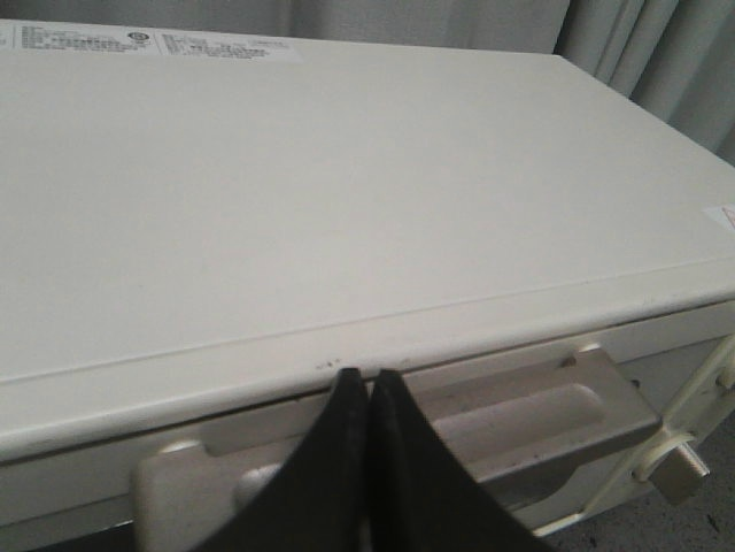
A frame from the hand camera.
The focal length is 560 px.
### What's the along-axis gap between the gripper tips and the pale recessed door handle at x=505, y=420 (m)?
~0.014 meters.

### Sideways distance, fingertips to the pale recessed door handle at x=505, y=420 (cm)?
Right: 3.3 centimeters.

